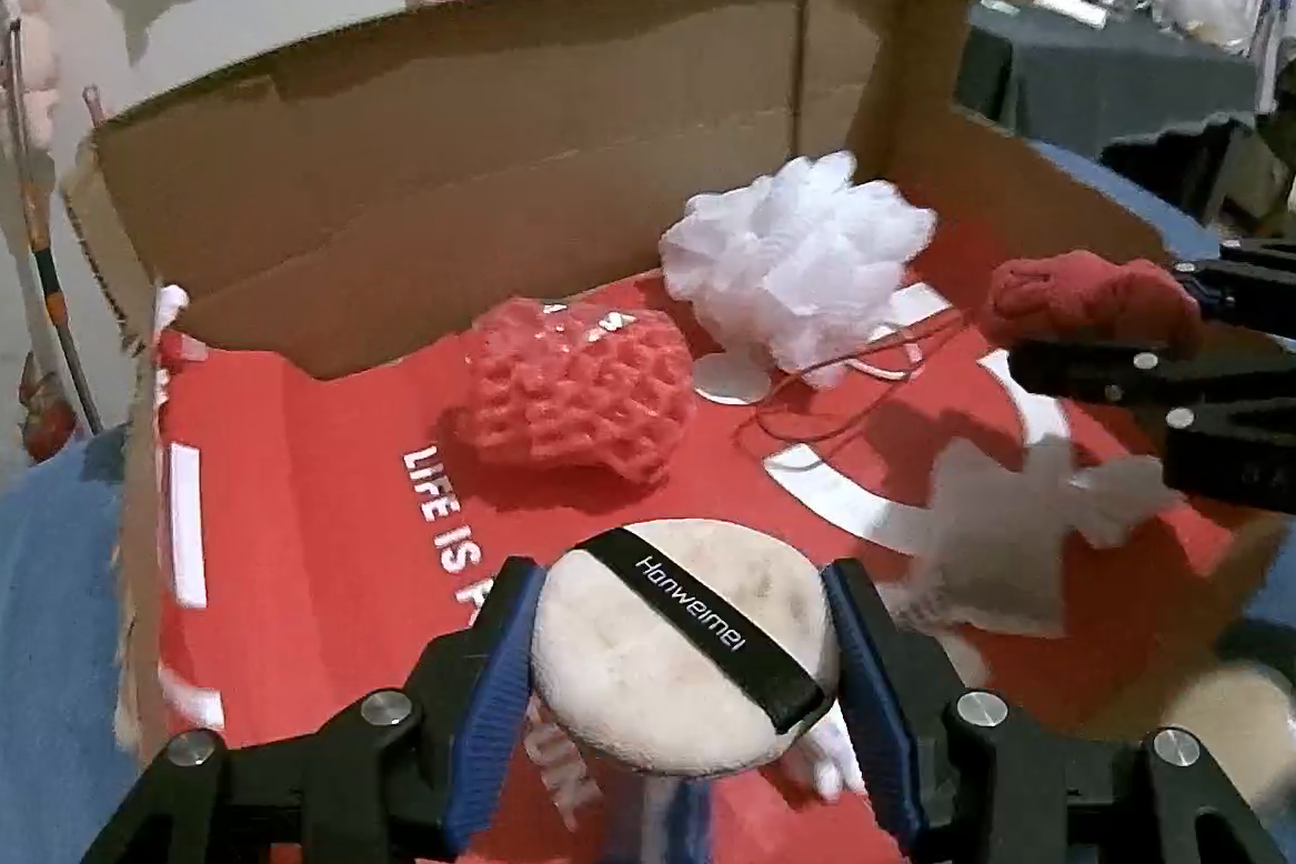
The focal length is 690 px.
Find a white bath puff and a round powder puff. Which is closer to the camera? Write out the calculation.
White bath puff: at (786, 265), depth ≈ 23.2 cm
Round powder puff: at (620, 676), depth ≈ 9.9 cm
Comparison: 9.9 < 23.2
Closer: round powder puff
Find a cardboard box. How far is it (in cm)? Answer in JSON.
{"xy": [342, 196], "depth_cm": 21.7}
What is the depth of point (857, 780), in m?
0.15
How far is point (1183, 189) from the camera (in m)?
1.37
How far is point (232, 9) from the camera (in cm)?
73.3
